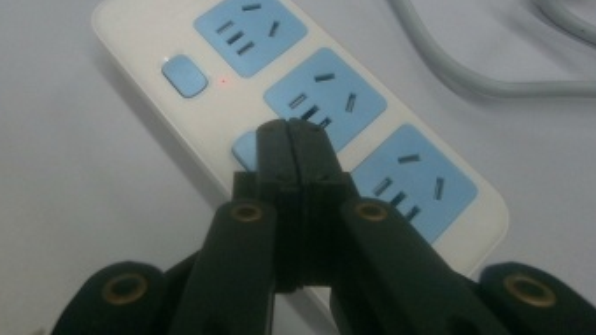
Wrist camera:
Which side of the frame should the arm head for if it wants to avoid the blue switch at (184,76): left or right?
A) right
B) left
A

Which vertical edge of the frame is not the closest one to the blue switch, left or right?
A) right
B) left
A

